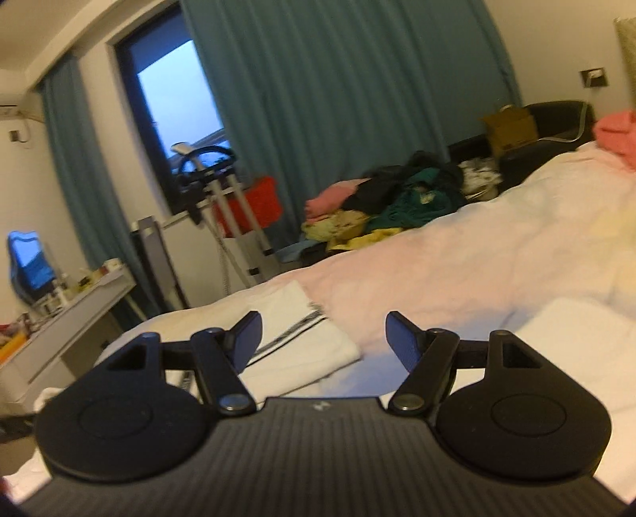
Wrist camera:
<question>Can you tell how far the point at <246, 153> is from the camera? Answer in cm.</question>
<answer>The depth is 151.8 centimetres.</answer>
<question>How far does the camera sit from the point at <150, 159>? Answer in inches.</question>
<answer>Its depth is about 67.7 inches.</answer>
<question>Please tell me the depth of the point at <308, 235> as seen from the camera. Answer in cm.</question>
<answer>That's 142.6 centimetres.</answer>
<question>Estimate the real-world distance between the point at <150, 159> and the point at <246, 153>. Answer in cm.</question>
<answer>That's roughly 80.4 centimetres.</answer>
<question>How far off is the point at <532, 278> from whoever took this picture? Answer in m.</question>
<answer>Somewhere near 0.322 metres.</answer>
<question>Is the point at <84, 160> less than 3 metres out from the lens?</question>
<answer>Yes.</answer>
